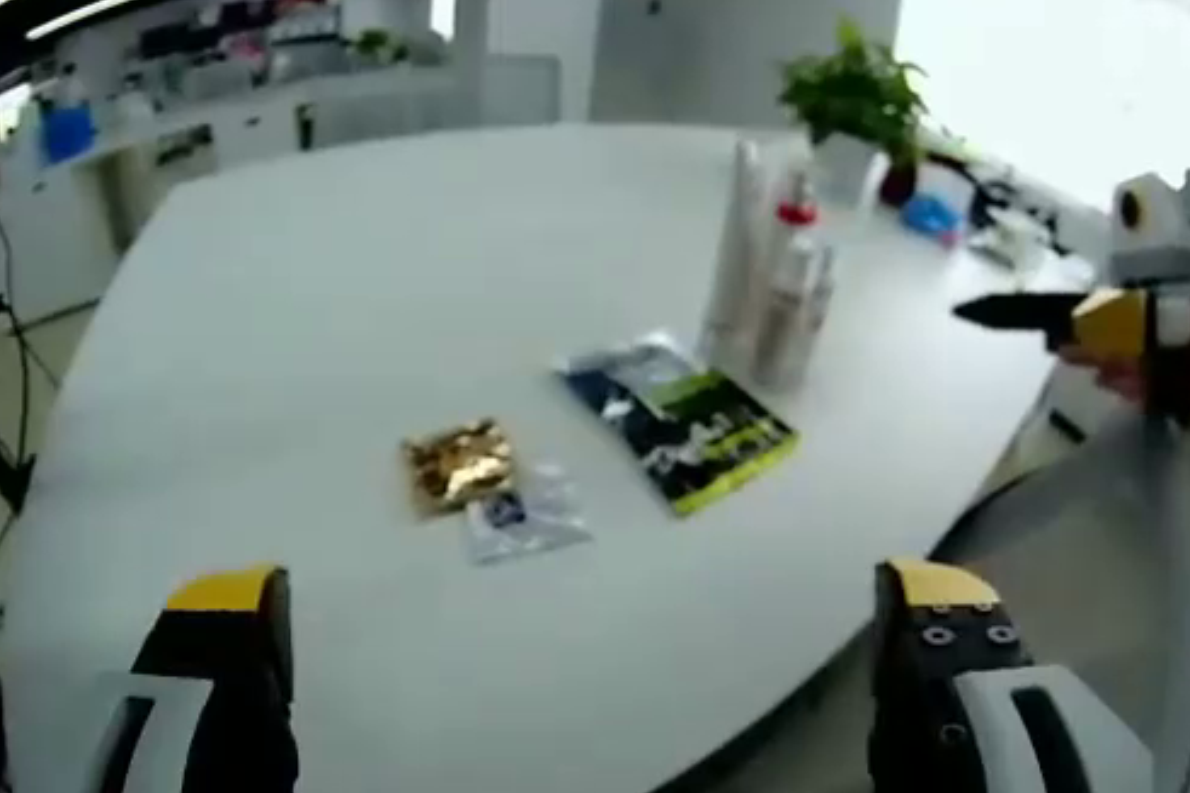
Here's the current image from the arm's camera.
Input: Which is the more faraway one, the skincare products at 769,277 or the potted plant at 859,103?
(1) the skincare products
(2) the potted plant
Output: (2)
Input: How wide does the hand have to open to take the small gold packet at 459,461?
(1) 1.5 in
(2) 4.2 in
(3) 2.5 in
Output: (3)
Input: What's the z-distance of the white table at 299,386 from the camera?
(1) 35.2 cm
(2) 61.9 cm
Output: (1)
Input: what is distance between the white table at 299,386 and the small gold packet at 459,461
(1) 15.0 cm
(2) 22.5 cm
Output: (1)
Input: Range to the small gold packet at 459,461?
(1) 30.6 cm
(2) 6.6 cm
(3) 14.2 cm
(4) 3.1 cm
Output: (1)
